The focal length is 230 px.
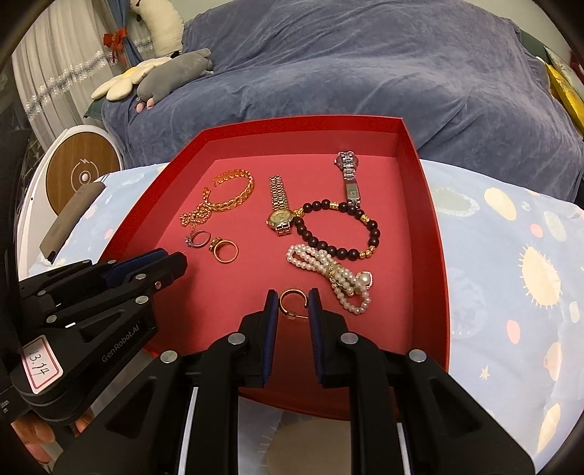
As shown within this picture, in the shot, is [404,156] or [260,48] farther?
[260,48]

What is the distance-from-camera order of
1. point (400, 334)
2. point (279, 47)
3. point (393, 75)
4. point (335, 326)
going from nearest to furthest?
point (335, 326)
point (400, 334)
point (393, 75)
point (279, 47)

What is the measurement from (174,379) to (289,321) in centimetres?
9.1

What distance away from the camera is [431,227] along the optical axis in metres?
0.11

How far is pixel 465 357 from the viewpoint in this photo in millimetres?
95

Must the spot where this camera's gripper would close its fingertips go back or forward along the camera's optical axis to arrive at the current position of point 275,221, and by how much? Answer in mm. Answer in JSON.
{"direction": "forward", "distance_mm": 54}

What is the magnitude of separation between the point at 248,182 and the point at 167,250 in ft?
0.37

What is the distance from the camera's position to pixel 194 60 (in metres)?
0.80

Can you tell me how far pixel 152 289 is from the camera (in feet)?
0.37

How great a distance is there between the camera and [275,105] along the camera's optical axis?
0.60 meters

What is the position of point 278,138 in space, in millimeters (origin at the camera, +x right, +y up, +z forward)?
(-16, 115, 243)

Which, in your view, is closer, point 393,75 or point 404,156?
point 404,156

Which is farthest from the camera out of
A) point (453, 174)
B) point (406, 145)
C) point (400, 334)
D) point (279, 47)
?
point (279, 47)

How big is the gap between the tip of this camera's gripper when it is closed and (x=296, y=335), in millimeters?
25

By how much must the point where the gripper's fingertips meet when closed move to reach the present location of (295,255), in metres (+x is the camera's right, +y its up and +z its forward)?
(0.001, 0.023, 0.037)

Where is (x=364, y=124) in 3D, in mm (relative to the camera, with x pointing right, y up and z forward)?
(75, 117, 203)

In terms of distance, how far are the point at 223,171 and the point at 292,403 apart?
9.93 inches

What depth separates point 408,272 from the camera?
0.460 ft

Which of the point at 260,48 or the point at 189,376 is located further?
the point at 260,48

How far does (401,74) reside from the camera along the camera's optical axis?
472 millimetres

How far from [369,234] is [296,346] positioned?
9.9 centimetres

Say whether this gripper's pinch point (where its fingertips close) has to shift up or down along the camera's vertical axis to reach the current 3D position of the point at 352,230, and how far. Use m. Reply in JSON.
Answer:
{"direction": "up", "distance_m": 0.042}

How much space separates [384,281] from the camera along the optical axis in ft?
0.46

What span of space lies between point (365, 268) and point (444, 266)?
6.7 cm

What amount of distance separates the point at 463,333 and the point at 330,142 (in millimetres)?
220

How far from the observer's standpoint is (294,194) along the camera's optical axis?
0.695 feet

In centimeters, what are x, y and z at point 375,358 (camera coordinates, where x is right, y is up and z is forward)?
(2.8, -4.1, 6.4)
